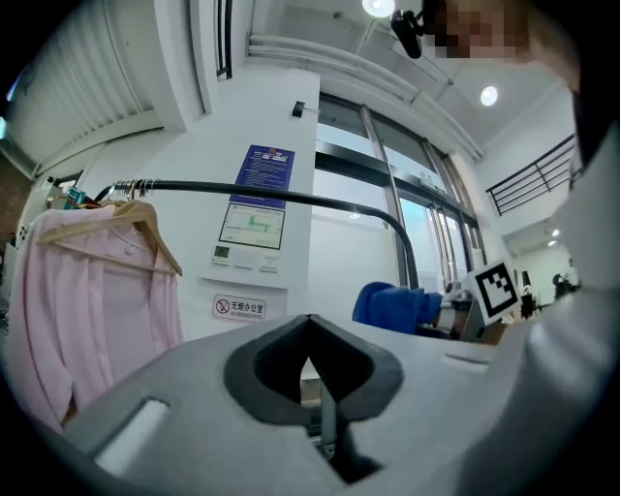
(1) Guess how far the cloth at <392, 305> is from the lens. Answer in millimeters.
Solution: 156
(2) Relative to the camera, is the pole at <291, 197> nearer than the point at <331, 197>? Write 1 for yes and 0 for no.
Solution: 1
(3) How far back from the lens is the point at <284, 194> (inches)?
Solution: 12.9
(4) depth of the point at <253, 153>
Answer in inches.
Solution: 31.6
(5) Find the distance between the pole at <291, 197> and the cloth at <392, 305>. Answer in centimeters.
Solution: 29.5
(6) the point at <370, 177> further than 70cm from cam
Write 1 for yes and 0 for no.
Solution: 1
